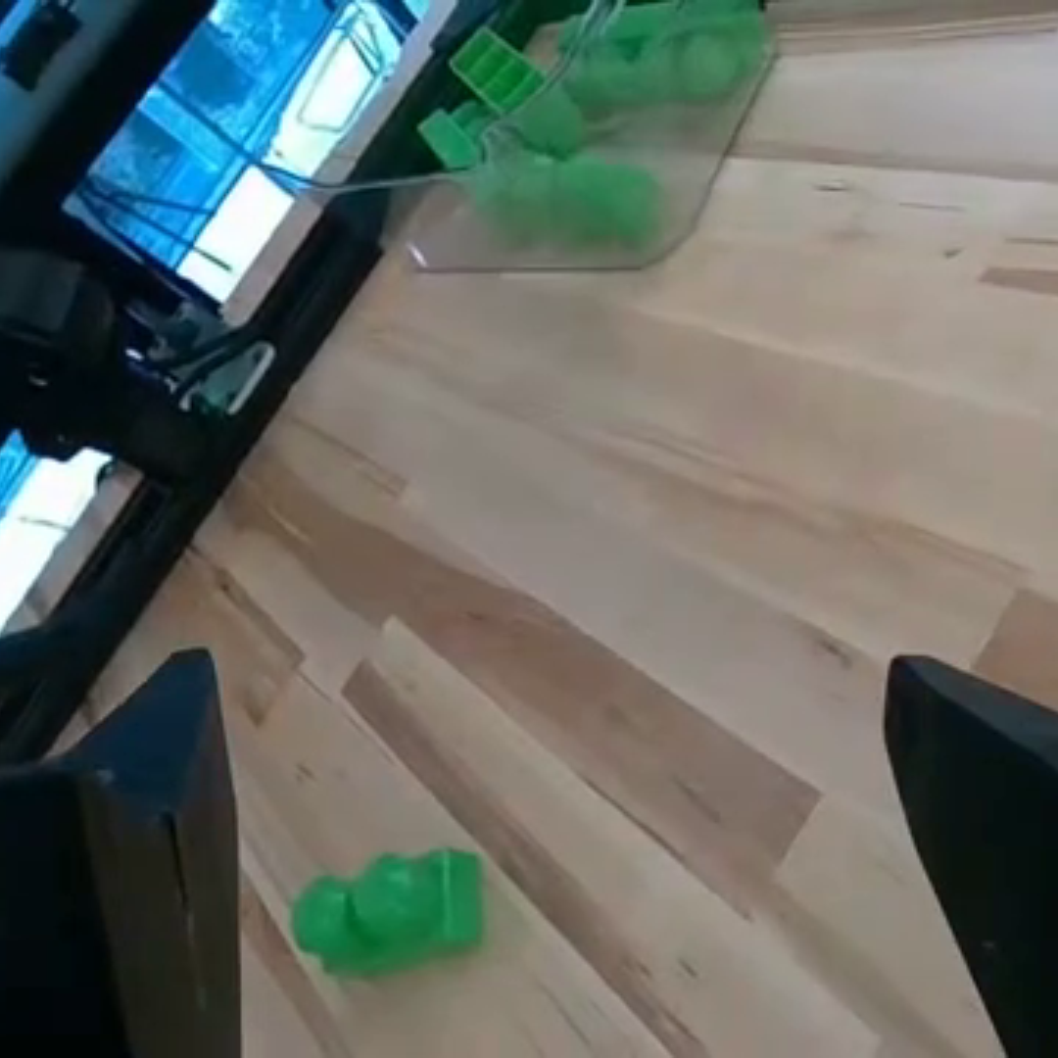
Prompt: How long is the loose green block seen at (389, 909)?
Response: 2.7 inches

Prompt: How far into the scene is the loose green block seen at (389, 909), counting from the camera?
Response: 12.7 inches

